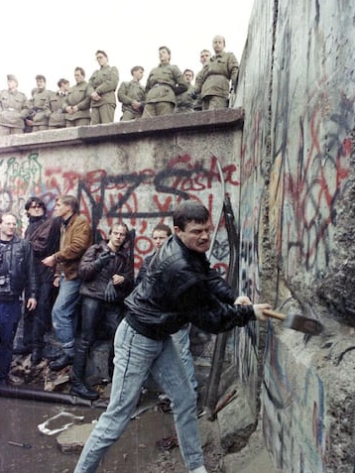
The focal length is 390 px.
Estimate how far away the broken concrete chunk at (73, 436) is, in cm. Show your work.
Edge pixels: (58, 447), (95, 421)
True size ≈ 40.6 cm
Size in the image = √((95 − 58)² + (447 − 421)²) = 45 px
Depth = focal length × true size / size in the image = 390 × 40.6 / 45 = 351.9 cm
